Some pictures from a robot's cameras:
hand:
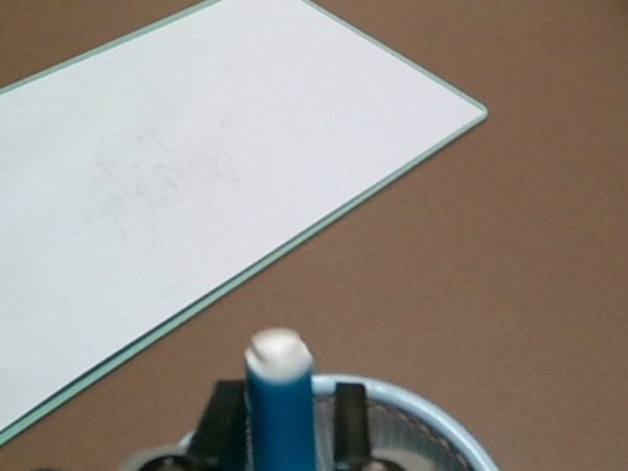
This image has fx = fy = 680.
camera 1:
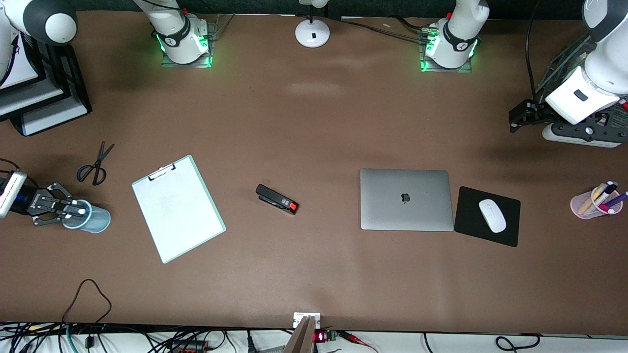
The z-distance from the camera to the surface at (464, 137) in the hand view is 37.9 centimetres.
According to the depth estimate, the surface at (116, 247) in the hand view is 33.5 centimetres from the camera.
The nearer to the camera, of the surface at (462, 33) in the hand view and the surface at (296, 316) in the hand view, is the surface at (296, 316) in the hand view.
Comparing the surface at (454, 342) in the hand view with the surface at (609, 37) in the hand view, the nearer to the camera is the surface at (454, 342) in the hand view.
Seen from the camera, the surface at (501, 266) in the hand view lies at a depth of 32.0 centimetres.
